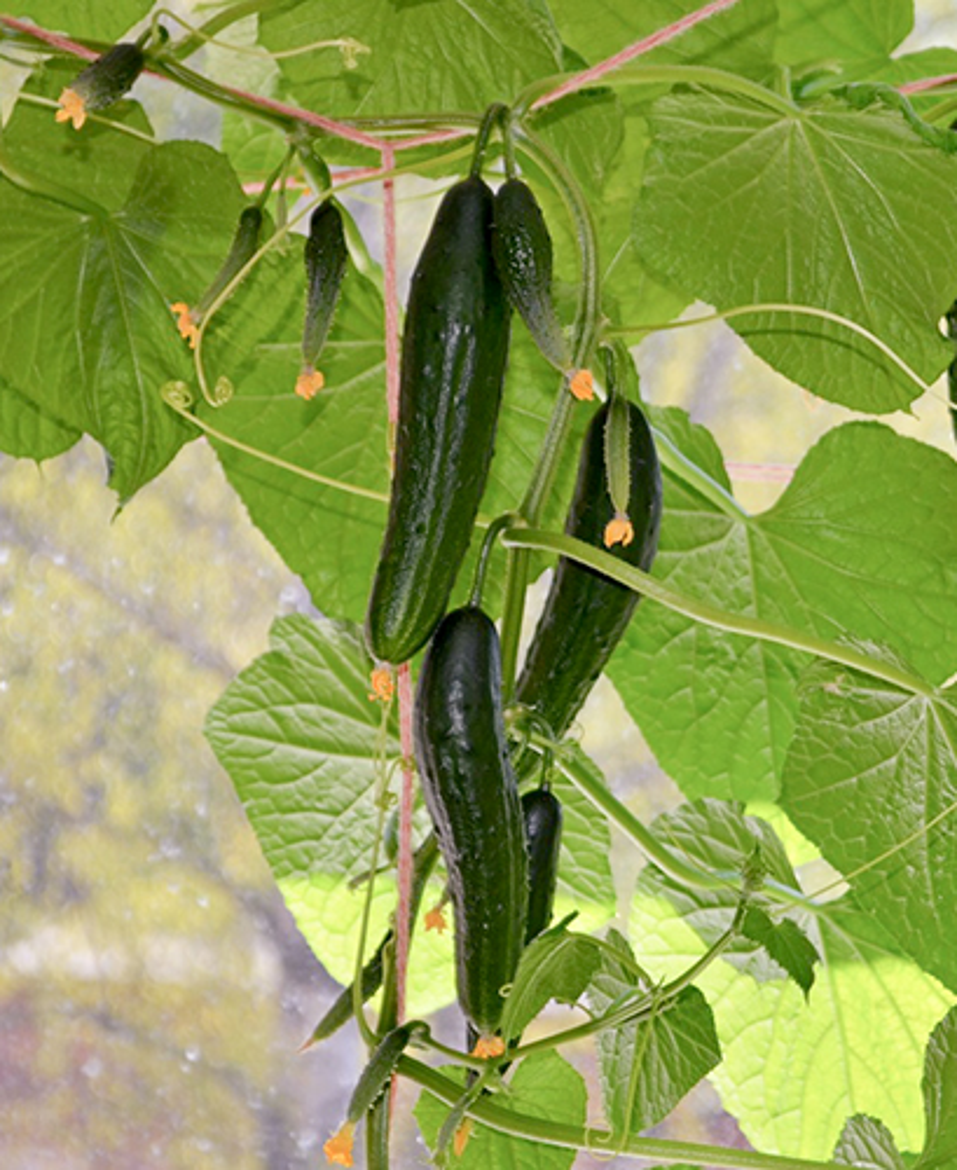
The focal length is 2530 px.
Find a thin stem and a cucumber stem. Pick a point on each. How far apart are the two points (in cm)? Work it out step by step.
Thin stem: pixel (719, 614), depth ~ 78.7 cm
Cucumber stem: pixel (485, 136), depth ~ 75.2 cm
Gap in the image plane ~ 16.0 cm
Depth gap = 78.7 - 75.2 = 3.5 cm
Straight-line distance = sqrt(gap in the image plane**2 + depth gap**2) = sqrt(16.0**2 + 3.5**2) = 16.4 cm
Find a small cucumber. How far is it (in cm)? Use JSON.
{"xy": [441, 424], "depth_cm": 73.4}
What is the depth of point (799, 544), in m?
1.091
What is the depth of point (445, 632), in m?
0.751
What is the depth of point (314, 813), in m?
1.140
